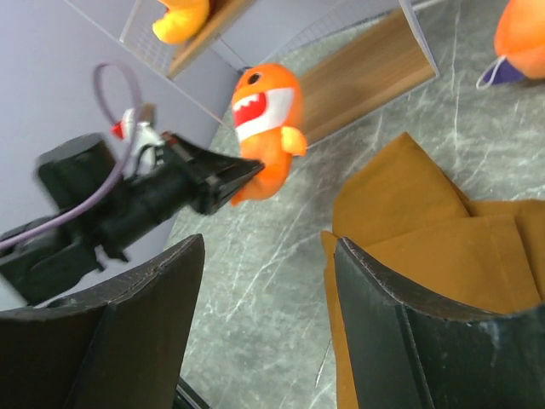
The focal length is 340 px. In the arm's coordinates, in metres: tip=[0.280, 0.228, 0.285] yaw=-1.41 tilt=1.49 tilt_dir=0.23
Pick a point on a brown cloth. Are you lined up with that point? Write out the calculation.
Brown cloth: at (473, 251)
Spot straight below the gripper: (463, 340)
Offset right in the image ≈ 0.045 m
Offset up in the image ≈ 0.058 m
Image right, in the arm's axes = (cos(yaw), sin(yaw)) = (cos(-1.41), sin(-1.41)) = (0.160, -0.987)
Image up, in the arm's axes = (-sin(yaw), cos(yaw)) = (0.987, 0.160)
Move = offset right × image right + offset up × image up = 0.045 × (0.160, -0.987) + 0.058 × (0.987, 0.160) = (0.064, -0.035) m
New position = tip + move = (0.280, 0.228) + (0.064, -0.035) = (0.344, 0.193) m
Distance to move = √(0.064² + (-0.035)²) = 0.073 m
Lined up (within 0.02 m)? 0.073 ≥ 0.02, so no
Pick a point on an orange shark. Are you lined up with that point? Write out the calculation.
Orange shark: at (267, 97)
Spot straight below the gripper: (463, 340)
Offset right in the image ≈ -0.110 m
Offset up in the image ≈ 0.286 m
Image right, in the arm's axes = (cos(yaw), sin(yaw)) = (cos(-1.41), sin(-1.41)) = (0.160, -0.987)
Image up, in the arm's axes = (-sin(yaw), cos(yaw)) = (0.987, 0.160)
Move = offset right × image right + offset up × image up = -0.110 × (0.160, -0.987) + 0.286 × (0.987, 0.160) = (0.265, 0.154) m
New position = tip + move = (0.280, 0.228) + (0.265, 0.154) = (0.545, 0.382) m
Distance to move = √(0.265² + 0.154²) = 0.306 m
Lined up (within 0.02 m)? 0.306 ≥ 0.02, so no
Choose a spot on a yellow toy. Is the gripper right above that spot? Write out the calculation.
Yellow toy: at (186, 16)
Spot straight below the gripper: (463, 340)
Offset right in the image ≈ -0.141 m
Offset up in the image ≈ 0.359 m
Image right, in the arm's axes = (cos(yaw), sin(yaw)) = (cos(-1.41), sin(-1.41)) = (0.160, -0.987)
Image up, in the arm's axes = (-sin(yaw), cos(yaw)) = (0.987, 0.160)
Move = offset right × image right + offset up × image up = -0.141 × (0.160, -0.987) + 0.359 × (0.987, 0.160) = (0.332, 0.197) m
New position = tip + move = (0.280, 0.228) + (0.332, 0.197) = (0.612, 0.425) m
Distance to move = √(0.332² + 0.197²) = 0.386 m
Lined up (within 0.02 m)? 0.386 ≥ 0.02, so no
